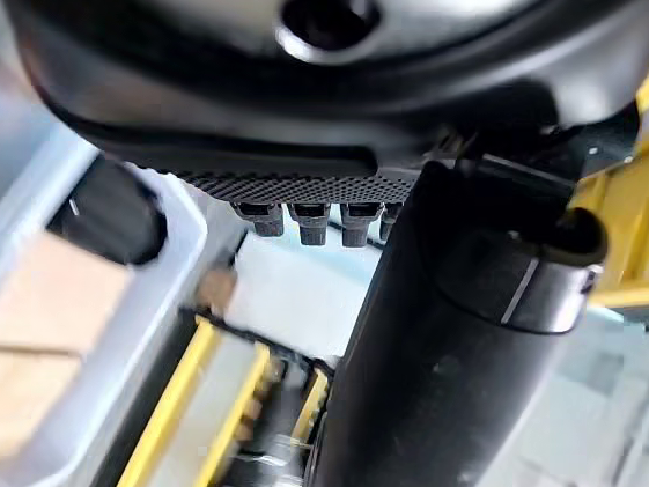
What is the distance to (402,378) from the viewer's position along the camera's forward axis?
0.248ft

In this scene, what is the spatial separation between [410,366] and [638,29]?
65 mm

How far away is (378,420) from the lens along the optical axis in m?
0.082

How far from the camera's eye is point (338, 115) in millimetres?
62

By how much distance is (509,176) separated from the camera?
0.062 metres

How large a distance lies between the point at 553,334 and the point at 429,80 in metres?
0.051

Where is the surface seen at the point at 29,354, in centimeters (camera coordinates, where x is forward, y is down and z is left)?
(54.0, 16.8, 44.1)

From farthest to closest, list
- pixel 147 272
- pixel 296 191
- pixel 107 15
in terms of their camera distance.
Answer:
1. pixel 147 272
2. pixel 296 191
3. pixel 107 15

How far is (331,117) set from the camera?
6.2cm

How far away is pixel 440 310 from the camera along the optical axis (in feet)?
0.220

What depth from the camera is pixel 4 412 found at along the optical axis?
0.533m

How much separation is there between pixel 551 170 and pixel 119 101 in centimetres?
7.6

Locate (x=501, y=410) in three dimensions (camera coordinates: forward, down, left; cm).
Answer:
(7.1, 3.6, -3.8)

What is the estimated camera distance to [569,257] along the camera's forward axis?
0.059 meters

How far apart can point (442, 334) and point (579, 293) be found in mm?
25

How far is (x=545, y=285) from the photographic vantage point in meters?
0.061

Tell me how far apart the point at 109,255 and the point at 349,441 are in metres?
0.647

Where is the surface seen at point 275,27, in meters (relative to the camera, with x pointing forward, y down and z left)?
(0.051, -0.030, 0.007)

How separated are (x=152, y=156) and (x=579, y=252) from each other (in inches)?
3.34

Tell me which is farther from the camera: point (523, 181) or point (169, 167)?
point (169, 167)

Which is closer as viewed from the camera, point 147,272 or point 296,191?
point 296,191

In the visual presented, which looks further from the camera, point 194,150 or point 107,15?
point 194,150

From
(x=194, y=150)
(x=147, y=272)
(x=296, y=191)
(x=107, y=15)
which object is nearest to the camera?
(x=107, y=15)
